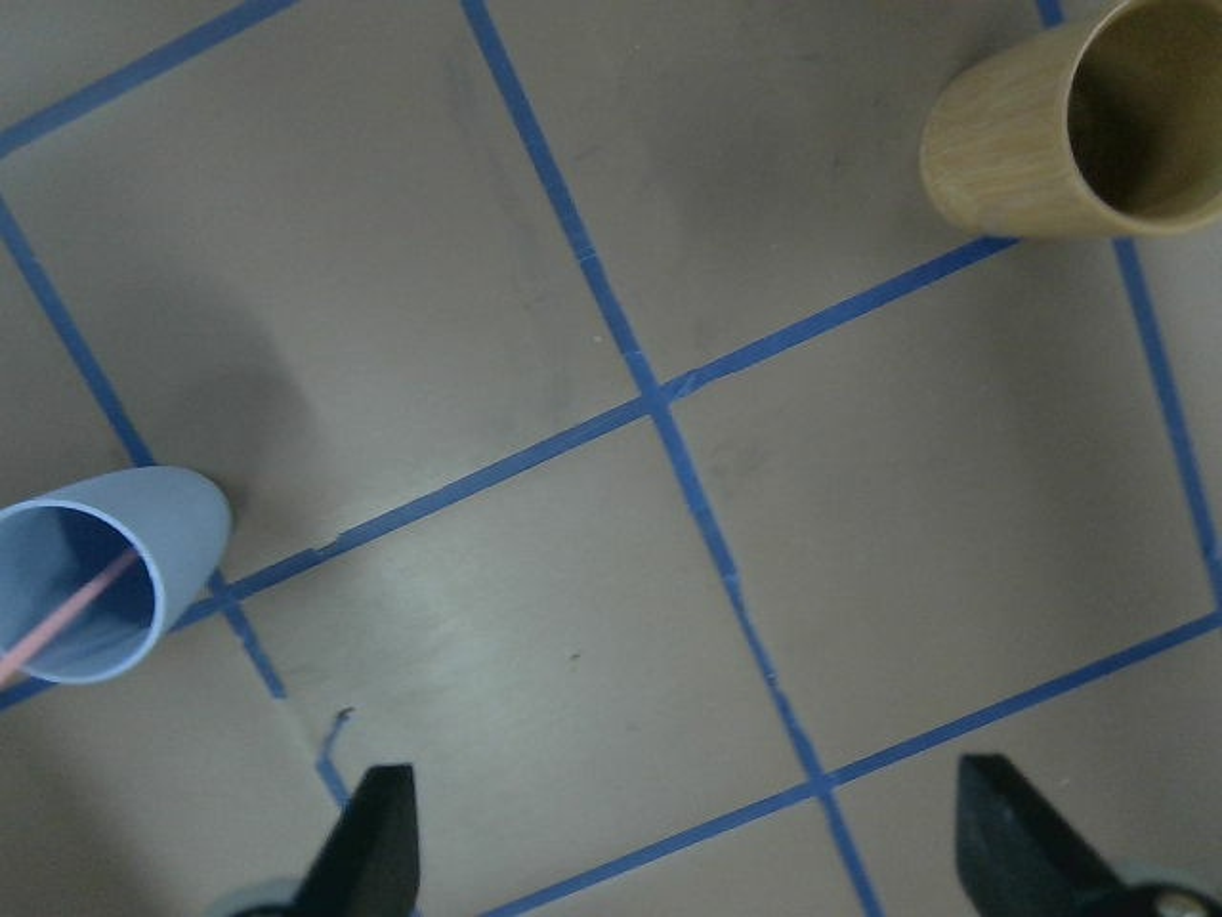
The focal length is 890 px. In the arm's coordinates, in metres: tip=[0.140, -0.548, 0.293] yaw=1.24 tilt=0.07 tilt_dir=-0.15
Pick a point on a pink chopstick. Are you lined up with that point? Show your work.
Pink chopstick: at (48, 629)
Going straight down, the gripper lands at: (631, 468)
Offset right in the image ~ -0.244 m
Offset up in the image ~ -0.044 m
Image right, in the arm's axes = (cos(yaw), sin(yaw)) = (cos(1.24), sin(1.24)) = (0.325, 0.946)
Image up, in the arm's axes = (-sin(yaw), cos(yaw)) = (-0.946, 0.325)
Move = offset right * image right + offset up * image up = -0.244 * (0.325, 0.946) + (-0.044) * (-0.946, 0.325) = (-0.038, -0.245) m
Goal = tip + move = (0.140, -0.548) + (-0.038, -0.245) = (0.102, -0.793) m
Distance to move = sqrt((-0.038)**2 + (-0.245)**2) = 0.248 m
Lined up (within 0.02 m)? 0.248 >= 0.02, so no
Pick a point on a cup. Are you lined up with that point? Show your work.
Cup: at (167, 514)
Going straight down, the gripper lands at: (631, 468)
Offset right in the image ~ -0.200 m
Offset up in the image ~ -0.001 m
Image right, in the arm's axes = (cos(yaw), sin(yaw)) = (cos(1.24), sin(1.24)) = (0.325, 0.946)
Image up, in the arm's axes = (-sin(yaw), cos(yaw)) = (-0.946, 0.325)
Move = offset right * image right + offset up * image up = -0.200 * (0.325, 0.946) + (-0.001) * (-0.946, 0.325) = (-0.064, -0.190) m
Goal = tip + move = (0.140, -0.548) + (-0.064, -0.190) = (0.076, -0.738) m
Distance to move = sqrt((-0.064)**2 + (-0.190)**2) = 0.200 m
Lined up (within 0.02 m)? 0.200 >= 0.02, so no
